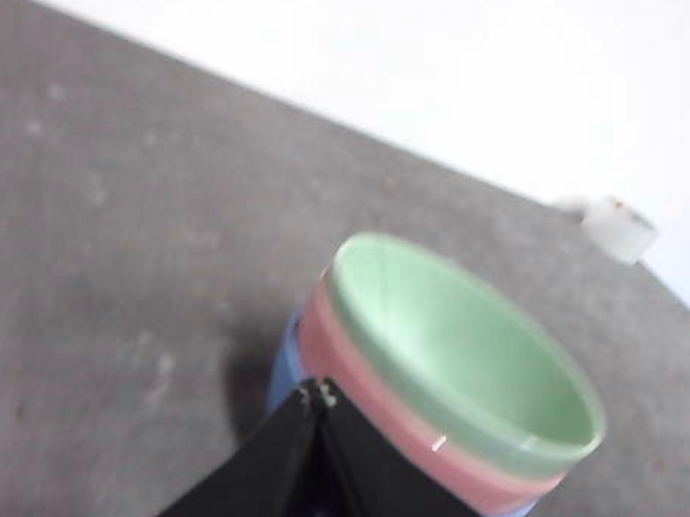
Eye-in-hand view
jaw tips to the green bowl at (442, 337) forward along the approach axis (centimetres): 24.2
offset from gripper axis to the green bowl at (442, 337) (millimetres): right 74; down 107
